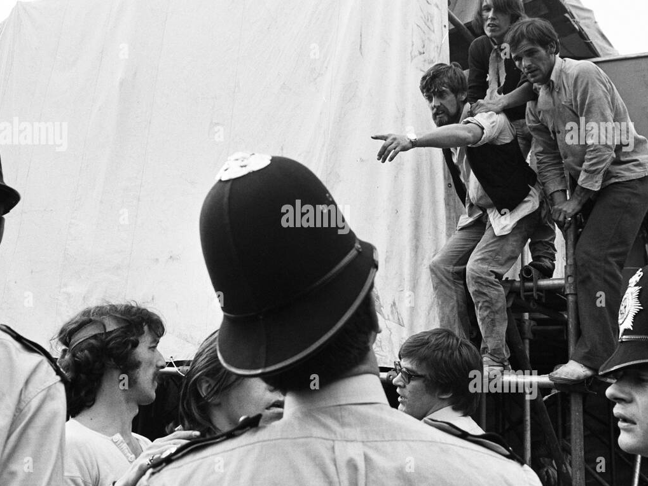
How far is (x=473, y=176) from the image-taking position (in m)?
4.72

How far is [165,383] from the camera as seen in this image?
5.75m

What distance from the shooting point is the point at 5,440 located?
1546 millimetres

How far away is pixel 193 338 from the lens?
18.8 feet

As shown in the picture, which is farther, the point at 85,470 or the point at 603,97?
the point at 603,97

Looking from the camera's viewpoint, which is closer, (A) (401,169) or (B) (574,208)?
(B) (574,208)

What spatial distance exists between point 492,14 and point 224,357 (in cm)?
374

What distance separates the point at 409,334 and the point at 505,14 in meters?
1.88

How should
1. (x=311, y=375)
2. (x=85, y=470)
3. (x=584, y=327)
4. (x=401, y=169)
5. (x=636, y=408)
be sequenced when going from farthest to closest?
(x=401, y=169), (x=584, y=327), (x=85, y=470), (x=636, y=408), (x=311, y=375)

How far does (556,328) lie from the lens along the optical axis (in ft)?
20.0

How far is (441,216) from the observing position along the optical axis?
5.23 metres

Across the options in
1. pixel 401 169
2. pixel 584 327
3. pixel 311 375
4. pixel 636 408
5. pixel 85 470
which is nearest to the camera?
pixel 311 375

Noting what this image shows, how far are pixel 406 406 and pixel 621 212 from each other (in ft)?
5.74

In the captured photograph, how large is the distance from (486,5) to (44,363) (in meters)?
3.75

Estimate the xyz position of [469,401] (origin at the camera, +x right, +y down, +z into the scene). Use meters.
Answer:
(0.51, 0.56, 3.06)

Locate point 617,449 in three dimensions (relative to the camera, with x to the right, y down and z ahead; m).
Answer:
(2.57, 1.81, 7.59)

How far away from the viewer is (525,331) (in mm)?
5104

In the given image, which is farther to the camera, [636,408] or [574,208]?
[574,208]

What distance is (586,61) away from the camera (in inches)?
172

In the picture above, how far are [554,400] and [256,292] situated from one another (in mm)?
6922

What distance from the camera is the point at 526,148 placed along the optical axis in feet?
15.7

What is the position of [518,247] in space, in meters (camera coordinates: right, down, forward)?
(1.02, 0.02, 4.54)

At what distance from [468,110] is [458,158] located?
36cm
